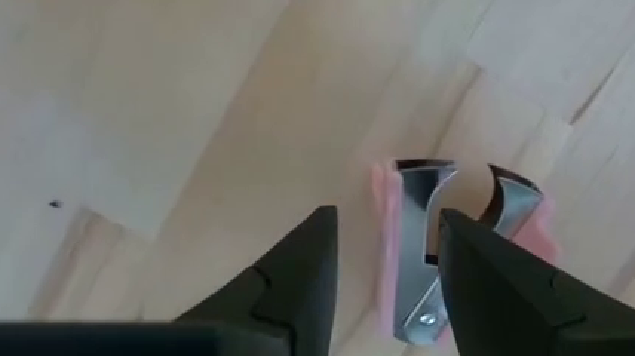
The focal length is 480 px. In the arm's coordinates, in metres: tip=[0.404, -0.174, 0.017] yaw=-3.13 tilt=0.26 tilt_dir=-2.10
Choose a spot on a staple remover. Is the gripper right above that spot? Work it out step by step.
Staple remover: at (413, 239)
Going straight down, the gripper lands at: (369, 201)
Offset right in the picture ~ 0.011 m
Offset up in the picture ~ -0.009 m
Picture right, in the arm's axes = (cos(yaw), sin(yaw)) = (cos(-3.13), sin(-3.13)) = (-1.000, -0.012)
Picture up, in the arm's axes = (-sin(yaw), cos(yaw)) = (0.012, -1.000)
Move = offset right * picture right + offset up * picture up = 0.011 * (-1.000, -0.012) + (-0.009) * (0.012, -1.000) = (-0.011, 0.009) m
Goal = tip + move = (0.404, -0.174) + (-0.011, 0.009) = (0.393, -0.165) m
Distance to move = sqrt((-0.011)**2 + 0.009**2) = 0.014 m
Lined up (within 0.02 m)? 0.014 < 0.02, so yes
